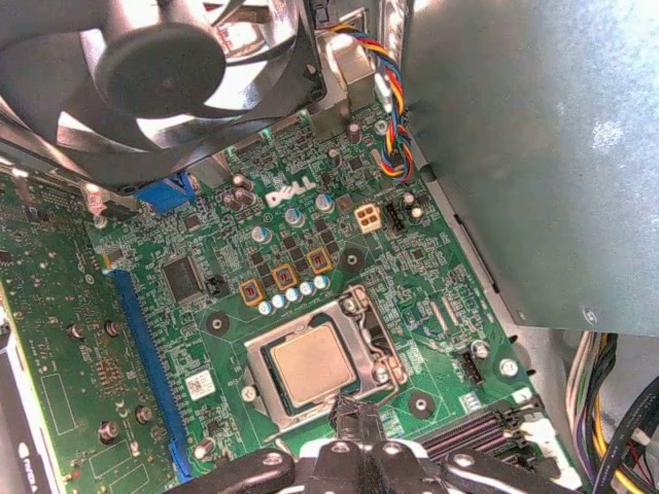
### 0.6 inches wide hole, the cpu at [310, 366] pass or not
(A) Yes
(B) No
(B) No

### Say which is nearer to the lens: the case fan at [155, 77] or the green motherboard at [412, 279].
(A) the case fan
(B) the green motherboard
(A) the case fan

